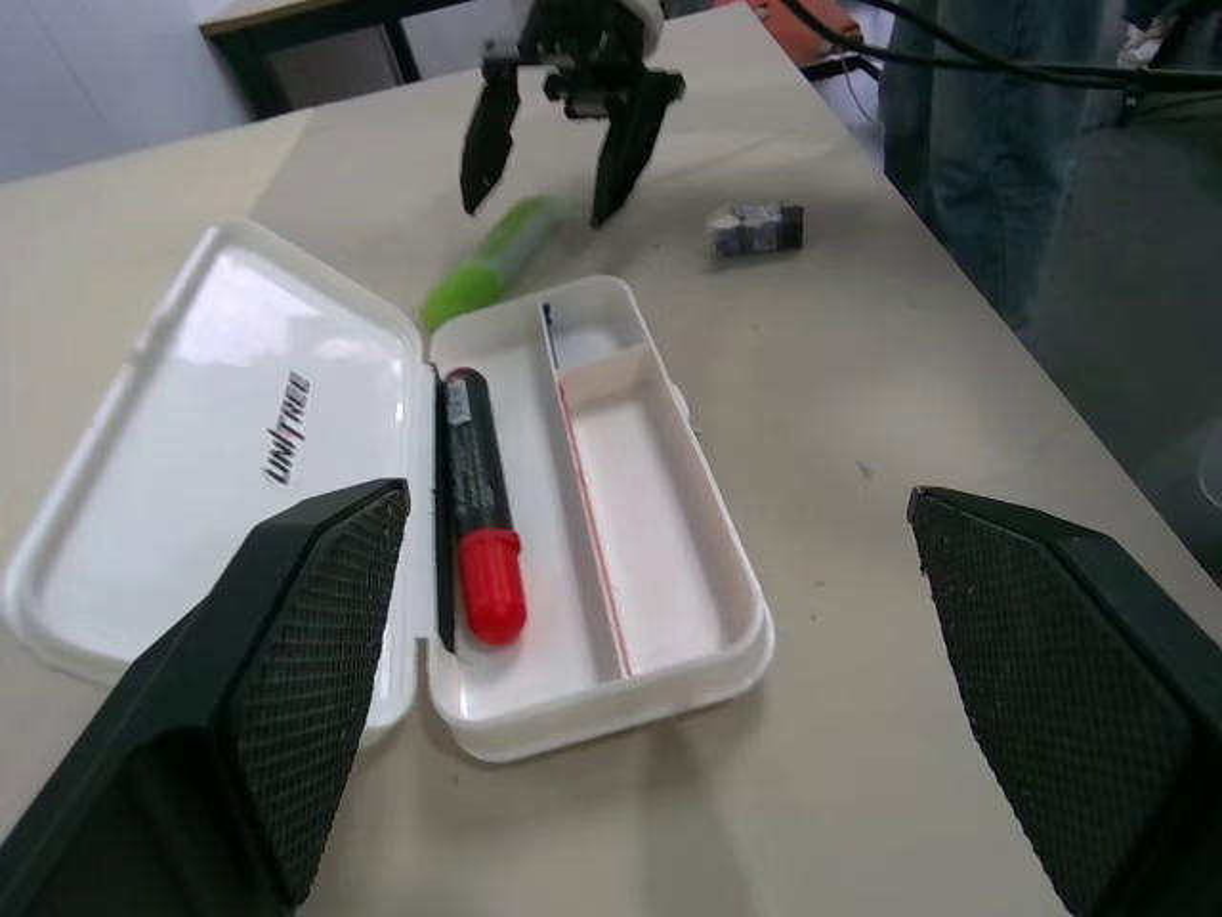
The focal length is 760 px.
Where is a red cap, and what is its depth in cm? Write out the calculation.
Position in the image: (493, 593)
Endpoints: (464, 589), (521, 584)
Size in the image = sqrt((521 - 464)^2 + (589 - 584)^2) = 57 px
Physical size: about 1.7 cm
Depth = focal length * physical size / size in the image = 760 * 1.7 / 57 = 22.7 cm
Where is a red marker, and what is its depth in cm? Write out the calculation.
Position in the image: (489, 545)
Endpoints: (454, 510), (509, 503)
Size in the image = sqrt((509 - 454)^2 + (510 - 503)^2) = 55 px
Physical size: about 1.8 cm
Depth = focal length * physical size / size in the image = 760 * 1.8 / 55 = 24.9 cm
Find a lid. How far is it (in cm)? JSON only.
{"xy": [273, 386], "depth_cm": 23.5}
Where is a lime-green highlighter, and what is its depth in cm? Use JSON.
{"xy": [478, 285], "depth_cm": 36.9}
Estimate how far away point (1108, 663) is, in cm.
6.4
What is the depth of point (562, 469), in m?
0.266
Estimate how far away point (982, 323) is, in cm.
28.7
